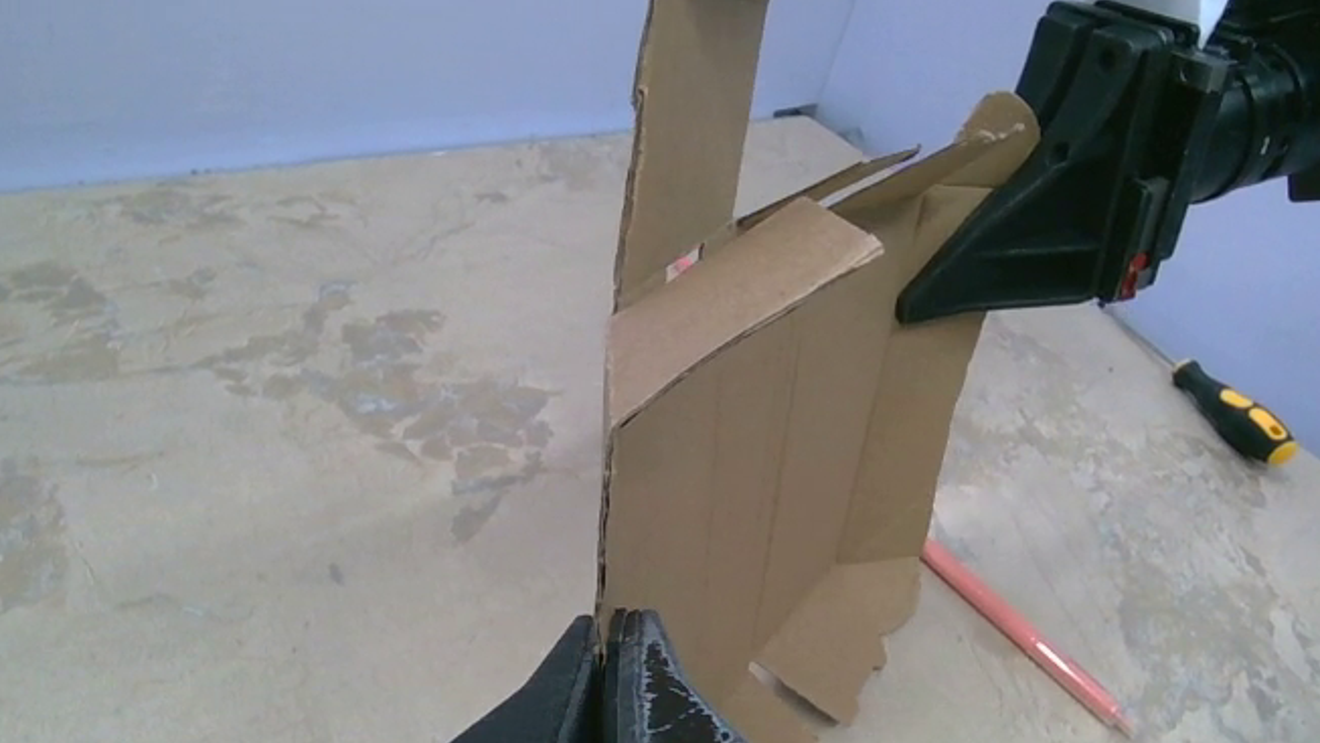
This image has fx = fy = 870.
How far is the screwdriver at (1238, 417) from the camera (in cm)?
61.1
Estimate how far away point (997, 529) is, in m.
0.478
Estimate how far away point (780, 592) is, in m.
0.347
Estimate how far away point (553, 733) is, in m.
0.092
